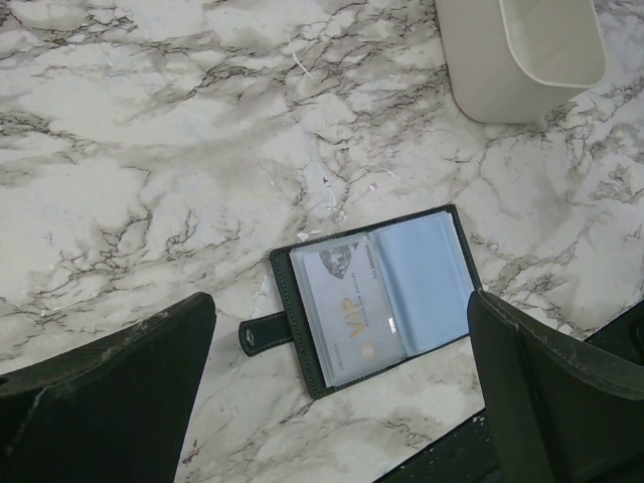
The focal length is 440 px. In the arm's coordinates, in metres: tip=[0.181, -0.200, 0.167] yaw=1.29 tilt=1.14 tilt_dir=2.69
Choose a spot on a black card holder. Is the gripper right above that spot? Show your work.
Black card holder: pixel (270, 331)
Where the gripper would land: (267, 326)
Error right in the picture ~ 0.002 m
Error up in the picture ~ -0.004 m
Picture right, in the arm's axes = (cos(yaw), sin(yaw)) = (cos(1.29), sin(1.29)) = (0.277, 0.961)
Picture up, in the arm's axes = (-sin(yaw), cos(yaw)) = (-0.961, 0.277)
Move = error right * picture right + error up * picture up = 0.002 * (0.277, 0.961) + (-0.004) * (-0.961, 0.277) = (0.004, 0.001) m
Goal = tip + move = (0.181, -0.200) + (0.004, 0.001) = (0.185, -0.199) m
Length of the move = sqrt(0.004**2 + 0.001**2) = 0.004 m
Lined up (within 0.02 m)? 0.004 < 0.02, so yes
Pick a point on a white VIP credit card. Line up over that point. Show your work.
White VIP credit card: pixel (358, 337)
Where the gripper would land: (267, 326)
Error right in the picture ~ 0.061 m
Error up in the picture ~ -0.006 m
Picture right, in the arm's axes = (cos(yaw), sin(yaw)) = (cos(1.29), sin(1.29)) = (0.277, 0.961)
Picture up, in the arm's axes = (-sin(yaw), cos(yaw)) = (-0.961, 0.277)
Move = error right * picture right + error up * picture up = 0.061 * (0.277, 0.961) + (-0.006) * (-0.961, 0.277) = (0.023, 0.057) m
Goal = tip + move = (0.181, -0.200) + (0.023, 0.057) = (0.204, -0.143) m
Length of the move = sqrt(0.023**2 + 0.057**2) = 0.061 m
Already lined up (within 0.02 m)? 0.061 >= 0.02, so no
